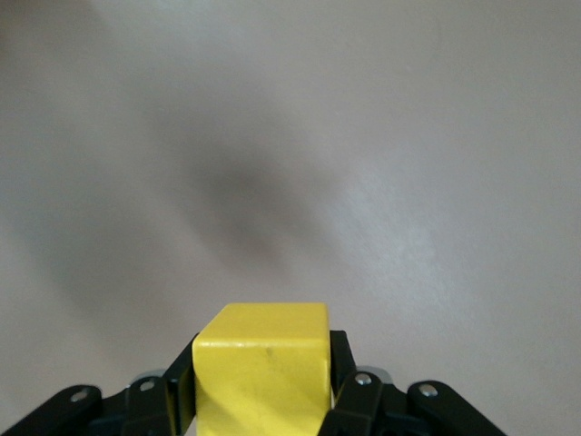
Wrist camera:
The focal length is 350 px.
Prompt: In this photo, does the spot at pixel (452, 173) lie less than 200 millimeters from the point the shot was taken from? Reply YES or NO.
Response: NO.

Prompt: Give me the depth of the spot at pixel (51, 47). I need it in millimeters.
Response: Around 331 millimeters.

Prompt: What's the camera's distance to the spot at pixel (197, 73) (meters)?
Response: Around 0.319 meters.

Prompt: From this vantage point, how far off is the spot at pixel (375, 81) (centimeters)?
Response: Around 30.5 centimeters.

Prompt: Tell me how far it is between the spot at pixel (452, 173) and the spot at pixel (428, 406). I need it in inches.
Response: Around 9.8 inches.

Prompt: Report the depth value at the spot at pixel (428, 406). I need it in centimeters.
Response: Around 9.8 centimeters.

